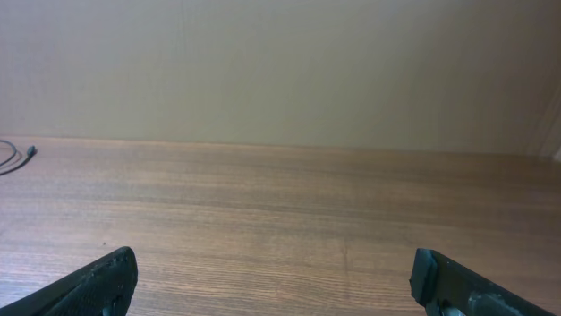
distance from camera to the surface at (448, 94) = 0.56m
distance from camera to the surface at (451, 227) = 0.40m
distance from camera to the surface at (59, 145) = 0.62m
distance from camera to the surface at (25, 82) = 0.61m
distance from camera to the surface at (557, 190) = 0.49m
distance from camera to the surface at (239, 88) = 0.59m
